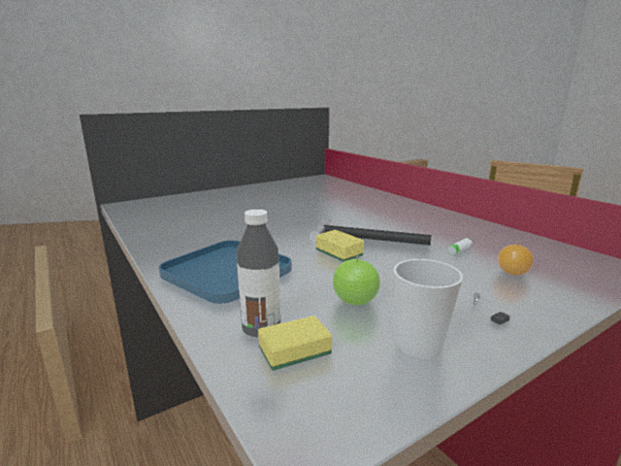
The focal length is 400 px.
(1) What distance is the tray at (211, 272) from the camera at in inches? Use a full sentence.
Solution: The depth at the tray at (211, 272) is 30.7 inches.
(2) The cup at (424, 305) — depth in inches? Use a full sentence.
Solution: The distance from the camera to the cup at (424, 305) is 19.5 inches.
(3) From this vantage point, how far off is the hammer at (372, 234) in inches? Use a full sentence.
Solution: The hammer at (372, 234) sits 37.1 inches from the camera.
(4) Please compute the straight-line distance between the tray at (211, 272) and the hammer at (372, 234). (in inches) Use a full sentence.
Solution: Going straight from the tray at (211, 272) to the hammer at (372, 234) covers 15.1 inches.
(5) Tell me the distance from the viewpoint to the bottle at (258, 275). (in inches) Use a full sentence.
Solution: The bottle at (258, 275) sits 21.5 inches from the camera.
(6) The cup at (424, 305) and the bottle at (258, 275): distance in inches? Use a full sentence.
Solution: Going straight from the cup at (424, 305) to the bottle at (258, 275) covers 8.7 inches.
